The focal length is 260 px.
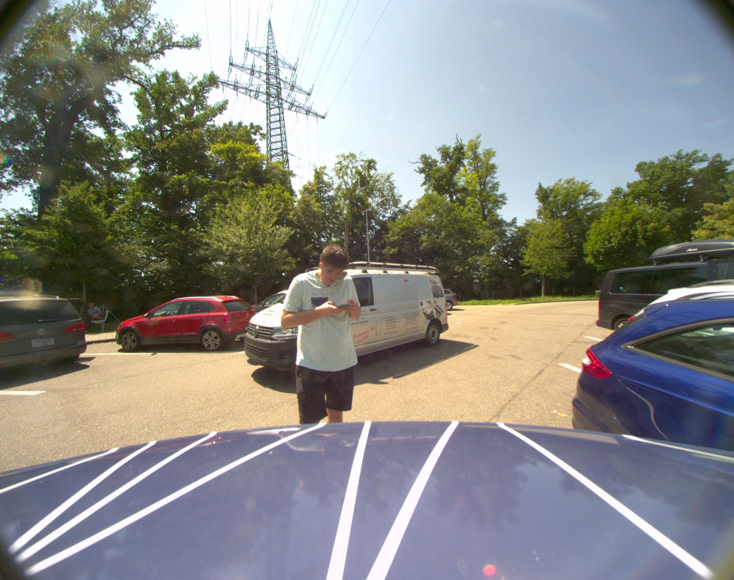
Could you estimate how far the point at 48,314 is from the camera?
19.0 ft

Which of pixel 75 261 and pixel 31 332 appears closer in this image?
pixel 31 332

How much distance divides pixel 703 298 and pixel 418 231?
2782cm

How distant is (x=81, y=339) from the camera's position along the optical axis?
5882 mm

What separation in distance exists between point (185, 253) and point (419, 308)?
2093 cm

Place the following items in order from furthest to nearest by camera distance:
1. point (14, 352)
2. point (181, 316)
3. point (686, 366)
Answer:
point (181, 316)
point (14, 352)
point (686, 366)

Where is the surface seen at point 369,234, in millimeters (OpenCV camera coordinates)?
(106, -6853, 30165)

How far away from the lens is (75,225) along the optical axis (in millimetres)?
11745

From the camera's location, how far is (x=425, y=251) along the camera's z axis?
27.1 m

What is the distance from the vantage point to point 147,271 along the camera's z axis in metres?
18.4

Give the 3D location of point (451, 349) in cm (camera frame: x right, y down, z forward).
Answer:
(225, 152, 701)

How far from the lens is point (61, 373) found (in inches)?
228

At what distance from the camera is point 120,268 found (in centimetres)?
1281

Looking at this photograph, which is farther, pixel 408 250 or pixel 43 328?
pixel 408 250

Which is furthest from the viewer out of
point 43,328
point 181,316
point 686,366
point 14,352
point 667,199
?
point 667,199

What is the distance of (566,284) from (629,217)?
13.2 meters

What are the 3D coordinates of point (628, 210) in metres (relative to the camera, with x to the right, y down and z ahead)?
(25.83, -8.12, 25.57)

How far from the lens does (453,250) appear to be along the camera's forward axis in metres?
27.7

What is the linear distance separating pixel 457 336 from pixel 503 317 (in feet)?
20.3

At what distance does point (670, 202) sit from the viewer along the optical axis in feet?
148

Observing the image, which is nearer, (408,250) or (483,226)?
(408,250)

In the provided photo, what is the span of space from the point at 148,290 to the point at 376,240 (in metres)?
20.8

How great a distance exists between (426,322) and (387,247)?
68.6ft
